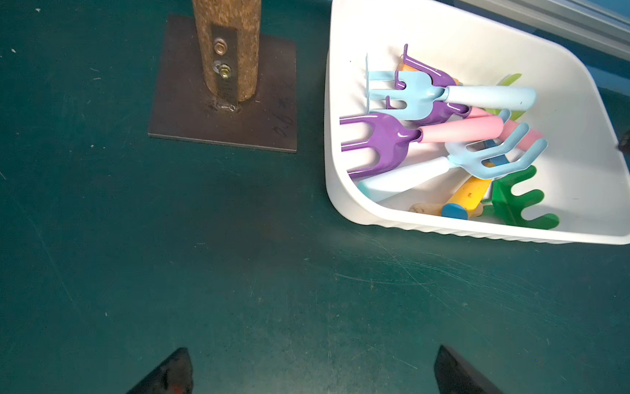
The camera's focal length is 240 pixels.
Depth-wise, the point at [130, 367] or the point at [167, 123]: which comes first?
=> the point at [130, 367]
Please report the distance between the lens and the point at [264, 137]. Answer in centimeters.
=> 25.4 cm
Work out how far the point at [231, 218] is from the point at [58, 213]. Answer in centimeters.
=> 13.2 cm
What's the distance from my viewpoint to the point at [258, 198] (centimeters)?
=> 23.6 cm
